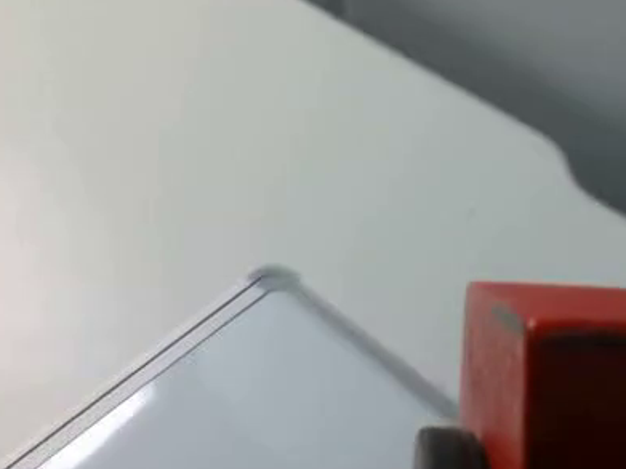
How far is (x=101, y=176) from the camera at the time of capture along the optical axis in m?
0.659

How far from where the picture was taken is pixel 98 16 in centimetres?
77.7

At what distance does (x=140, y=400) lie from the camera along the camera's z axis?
0.538 meters

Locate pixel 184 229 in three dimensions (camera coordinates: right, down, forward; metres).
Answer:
(-0.083, -0.003, 0.628)

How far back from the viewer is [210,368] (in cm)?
55.2

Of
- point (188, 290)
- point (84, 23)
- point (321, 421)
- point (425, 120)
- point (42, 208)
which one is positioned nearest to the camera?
point (321, 421)

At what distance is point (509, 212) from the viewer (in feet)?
2.101

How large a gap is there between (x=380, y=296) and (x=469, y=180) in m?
0.121

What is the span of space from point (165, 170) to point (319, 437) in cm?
23.2

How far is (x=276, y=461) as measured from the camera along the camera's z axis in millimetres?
514

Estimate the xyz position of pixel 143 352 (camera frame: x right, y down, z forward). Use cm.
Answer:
(-9.8, 6.9, 56.4)

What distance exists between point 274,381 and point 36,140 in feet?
0.868

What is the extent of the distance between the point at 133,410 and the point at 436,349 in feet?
0.574

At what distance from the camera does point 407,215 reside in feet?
2.094

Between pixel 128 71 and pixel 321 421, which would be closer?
pixel 321 421

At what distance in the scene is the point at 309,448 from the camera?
0.519 m

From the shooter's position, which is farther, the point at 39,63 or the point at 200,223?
the point at 39,63

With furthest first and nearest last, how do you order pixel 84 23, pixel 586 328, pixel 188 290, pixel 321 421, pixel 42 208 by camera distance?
1. pixel 84 23
2. pixel 42 208
3. pixel 188 290
4. pixel 321 421
5. pixel 586 328

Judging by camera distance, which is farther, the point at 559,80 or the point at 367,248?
the point at 559,80

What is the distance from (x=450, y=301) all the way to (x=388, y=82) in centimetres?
20.8

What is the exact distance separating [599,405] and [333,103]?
24.81 inches

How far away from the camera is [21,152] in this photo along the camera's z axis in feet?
2.210

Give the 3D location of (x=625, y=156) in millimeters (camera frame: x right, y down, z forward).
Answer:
(232, -58, 729)
